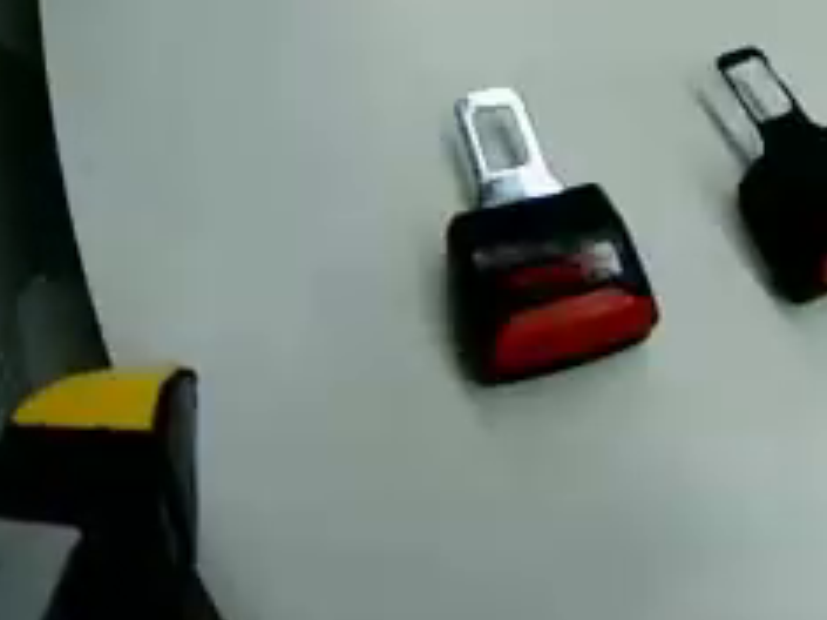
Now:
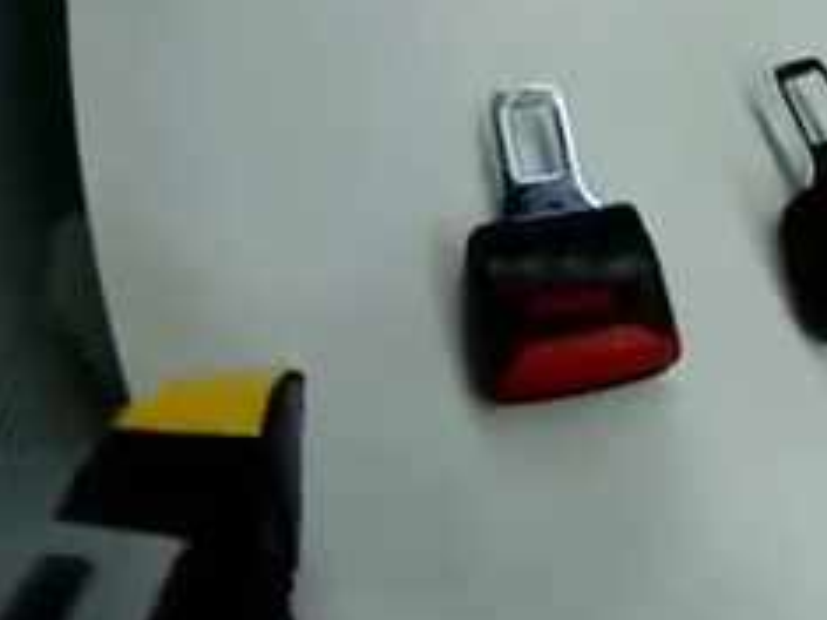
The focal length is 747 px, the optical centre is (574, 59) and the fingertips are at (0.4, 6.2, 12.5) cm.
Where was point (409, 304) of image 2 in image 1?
[393, 297]
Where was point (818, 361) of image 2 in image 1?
[787, 320]
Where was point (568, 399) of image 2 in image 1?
[555, 373]
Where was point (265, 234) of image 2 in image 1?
[246, 245]
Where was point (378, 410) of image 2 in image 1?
[370, 399]
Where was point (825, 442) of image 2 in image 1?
[802, 398]
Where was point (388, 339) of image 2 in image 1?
[375, 332]
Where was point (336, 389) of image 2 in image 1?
[326, 383]
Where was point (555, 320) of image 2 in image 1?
[537, 296]
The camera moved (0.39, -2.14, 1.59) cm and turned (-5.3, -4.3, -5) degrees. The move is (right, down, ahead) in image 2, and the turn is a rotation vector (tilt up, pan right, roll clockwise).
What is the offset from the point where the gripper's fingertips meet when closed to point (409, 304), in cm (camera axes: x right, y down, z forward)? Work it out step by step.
Match in image 1: (393, 297)
Lens distortion: noticeable, but triangulation still works here
With the camera's turn undone = (393, 297) rotated by (5.3, 4.3, 5) degrees = (439, 206)
Disparity in y = 206 - 304 = -98 px
Pixels from centre = 206 - 59 = 147 px
Depth = (focal length * move down - pixels from centre * move ahead) / disparity = (747 * (-2.14) - 147 * 1.59) / (-98) = (-1598.58 - 233.73) / (-98) = -1832.31 / (-98) = 18.7 cm
Right of the camera ≈ -4.4 cm
Down from the camera ≈ 6.5 cm
Offset = (right, down, depth) - fingertips = (-4.4, 6.5, 18.7) - (0.4, 6.2, 12.5) = (-4.8, 0.3, 6.2) cm
Between the fingers? no
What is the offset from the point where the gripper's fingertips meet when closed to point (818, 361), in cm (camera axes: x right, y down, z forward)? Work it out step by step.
Match in image 1: (787, 320)
Lens distortion: too large to triangulate
Estimated depth ≈ 19.5 cm
Right of the camera ≈ 7.0 cm
Down from the camera ≈ 8.7 cm
Offset = (right, down, depth) - fingertips = (7.0, 8.7, 19.5) - (0.4, 6.2, 12.5) = (6.6, 2.5, 7.0) cm
Between the fingers? no
